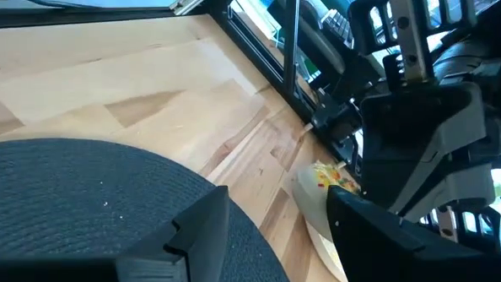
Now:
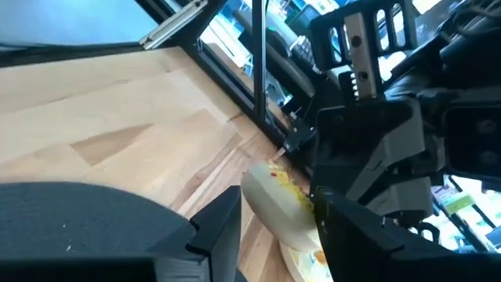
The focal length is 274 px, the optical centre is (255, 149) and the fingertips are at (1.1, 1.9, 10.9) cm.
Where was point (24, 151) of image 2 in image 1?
[62, 109]
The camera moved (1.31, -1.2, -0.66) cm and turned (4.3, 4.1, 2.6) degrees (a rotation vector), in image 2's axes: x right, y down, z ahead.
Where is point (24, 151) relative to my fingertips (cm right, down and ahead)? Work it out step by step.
Match in image 1: (62, 109)
Lens distortion: small, but the parallax is too slight for a reliable depth
Depth ≈ 23.3 cm
Right of the camera ≈ -20.0 cm
Down from the camera ≈ 0.2 cm
From the fingertips = (right, down, depth) - fingertips = (-20.0, 0.2, 23.3) - (1.1, 1.9, 10.9) = (-21.1, -1.7, 12.4) cm
Is that point where the fingertips would close? no
